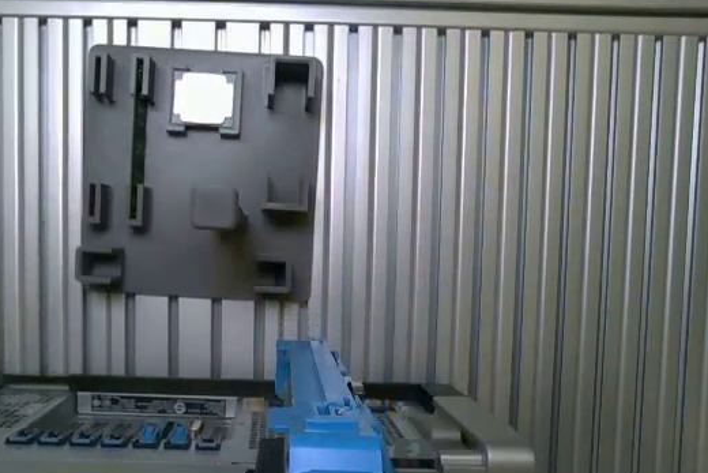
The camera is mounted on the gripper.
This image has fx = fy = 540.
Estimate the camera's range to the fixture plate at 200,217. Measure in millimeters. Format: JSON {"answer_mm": 341}
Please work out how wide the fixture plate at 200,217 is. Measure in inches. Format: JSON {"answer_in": 8.0}
